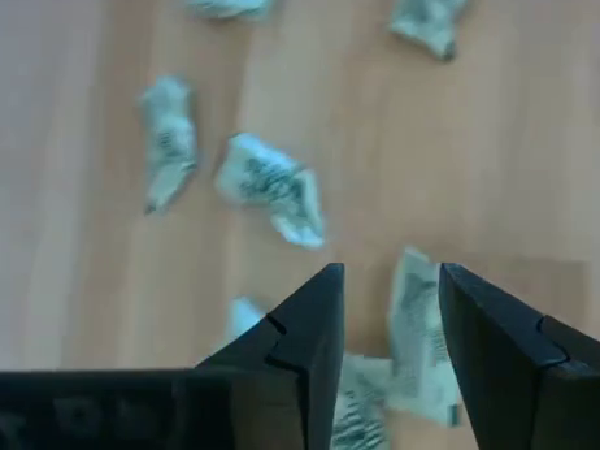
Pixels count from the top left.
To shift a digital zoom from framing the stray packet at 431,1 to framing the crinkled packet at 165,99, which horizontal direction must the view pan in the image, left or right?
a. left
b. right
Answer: a
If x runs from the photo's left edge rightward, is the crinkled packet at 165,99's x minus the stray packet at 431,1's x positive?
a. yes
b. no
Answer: b
